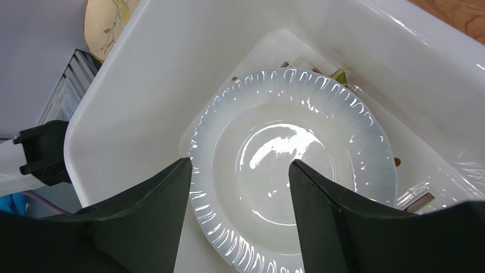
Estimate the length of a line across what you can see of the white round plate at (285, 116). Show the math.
True size ≈ 18.7 cm
Edge pixels: (200, 225), (365, 105)
Size in pixels = √((365 - 200)² + (225 - 105)²) = 204 px
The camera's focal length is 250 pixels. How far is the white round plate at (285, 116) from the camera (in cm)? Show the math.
Distance from the camera = focal length × true size / size in pixels = 250 × 18.7 / 204 = 22.9 cm
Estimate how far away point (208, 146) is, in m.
0.263
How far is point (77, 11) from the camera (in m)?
0.525
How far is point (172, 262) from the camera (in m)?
0.111
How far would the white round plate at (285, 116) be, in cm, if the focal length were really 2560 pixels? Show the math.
Distance from the camera = focal length × true size / size in pixels = 2560 × 18.7 / 204 = 234.7 cm
